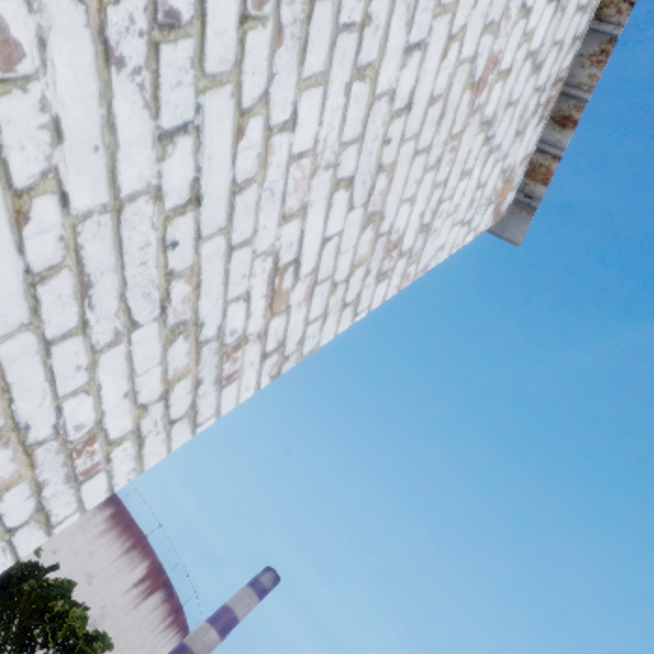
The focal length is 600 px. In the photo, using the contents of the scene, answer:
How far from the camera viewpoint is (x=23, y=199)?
2308mm

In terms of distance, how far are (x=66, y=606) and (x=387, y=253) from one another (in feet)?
76.5

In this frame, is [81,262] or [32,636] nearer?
[81,262]

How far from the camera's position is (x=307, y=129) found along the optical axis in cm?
364

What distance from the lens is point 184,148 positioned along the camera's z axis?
2904mm

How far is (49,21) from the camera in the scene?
207 centimetres

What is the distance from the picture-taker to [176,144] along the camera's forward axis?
2852mm

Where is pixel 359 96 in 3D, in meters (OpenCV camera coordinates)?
(0.16, -1.42, 3.90)

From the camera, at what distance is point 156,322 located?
11.2ft

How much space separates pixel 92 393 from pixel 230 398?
4.99ft

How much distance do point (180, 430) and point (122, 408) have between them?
787 mm

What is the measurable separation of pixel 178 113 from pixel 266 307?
5.96 ft

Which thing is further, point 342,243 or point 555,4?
point 555,4

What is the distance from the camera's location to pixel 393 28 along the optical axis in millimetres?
3822

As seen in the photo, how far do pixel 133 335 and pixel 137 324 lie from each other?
0.07 m

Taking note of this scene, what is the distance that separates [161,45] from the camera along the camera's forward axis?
251 cm

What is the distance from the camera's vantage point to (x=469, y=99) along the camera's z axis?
17.1 feet

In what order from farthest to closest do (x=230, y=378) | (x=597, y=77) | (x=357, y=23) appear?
1. (x=597, y=77)
2. (x=230, y=378)
3. (x=357, y=23)

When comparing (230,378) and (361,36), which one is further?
(230,378)

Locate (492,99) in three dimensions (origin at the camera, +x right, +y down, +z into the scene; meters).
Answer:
(1.34, -1.92, 5.57)

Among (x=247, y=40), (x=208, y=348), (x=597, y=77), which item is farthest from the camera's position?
(x=597, y=77)

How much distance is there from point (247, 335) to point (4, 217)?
7.36 ft

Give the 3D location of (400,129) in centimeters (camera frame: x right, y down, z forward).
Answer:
(48, -140, 456)
